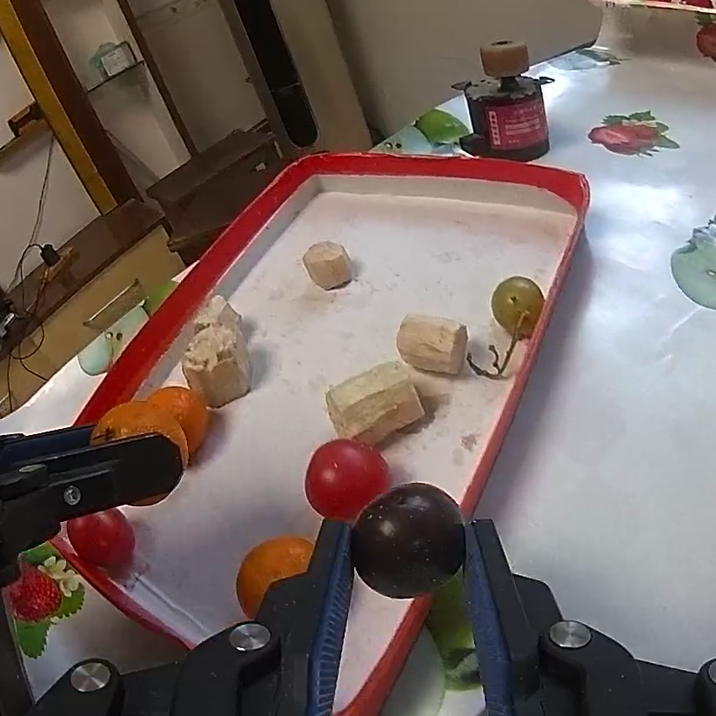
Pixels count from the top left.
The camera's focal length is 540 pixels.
### If a scanner bar swept this photo starting at its right side, which would it pass over sooner, the green grape at <518, 303> or the pale cylindrical sugarcane chunk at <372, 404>?
[a] the green grape
[b] the pale cylindrical sugarcane chunk
[a]

### Is pulling the green grape at <518, 303> to the right in the photo a way to move it away from the pale cylindrical sugarcane chunk?
[a] yes
[b] no
[a]

